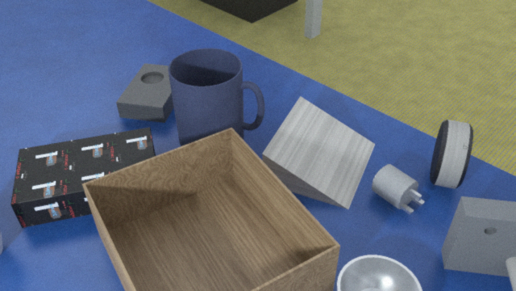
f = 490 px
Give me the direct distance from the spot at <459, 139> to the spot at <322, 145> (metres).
0.173 m
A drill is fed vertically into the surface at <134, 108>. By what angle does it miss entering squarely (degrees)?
89°
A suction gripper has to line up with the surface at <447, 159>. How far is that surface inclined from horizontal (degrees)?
61°
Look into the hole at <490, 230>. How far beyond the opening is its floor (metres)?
0.006 m
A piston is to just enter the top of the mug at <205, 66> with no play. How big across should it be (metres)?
0.094 m
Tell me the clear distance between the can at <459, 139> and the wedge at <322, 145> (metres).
0.081 m
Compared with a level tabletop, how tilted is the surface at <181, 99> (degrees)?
89°
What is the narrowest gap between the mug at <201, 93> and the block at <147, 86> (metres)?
0.033 m
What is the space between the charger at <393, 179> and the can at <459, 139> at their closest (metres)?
0.022 m
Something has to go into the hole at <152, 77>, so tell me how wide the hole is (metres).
0.037 m
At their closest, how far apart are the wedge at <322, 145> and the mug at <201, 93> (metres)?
0.030 m
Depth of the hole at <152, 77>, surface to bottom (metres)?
0.007 m
